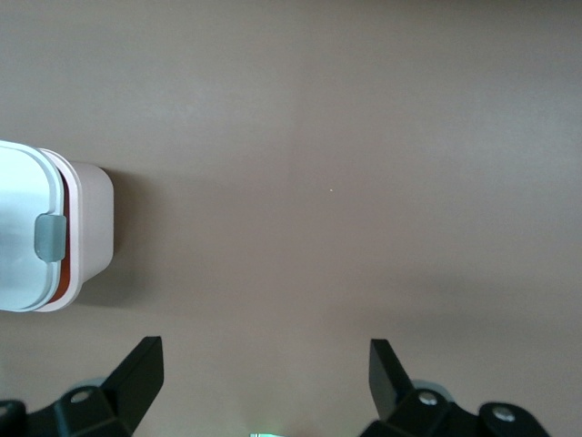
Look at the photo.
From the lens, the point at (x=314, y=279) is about 63 cm away.
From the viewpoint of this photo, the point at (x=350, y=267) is 62 cm away.
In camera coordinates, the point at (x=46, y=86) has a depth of 61 cm.
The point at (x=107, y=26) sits 59 cm from the camera.
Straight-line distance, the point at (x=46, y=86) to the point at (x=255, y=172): 39 cm.
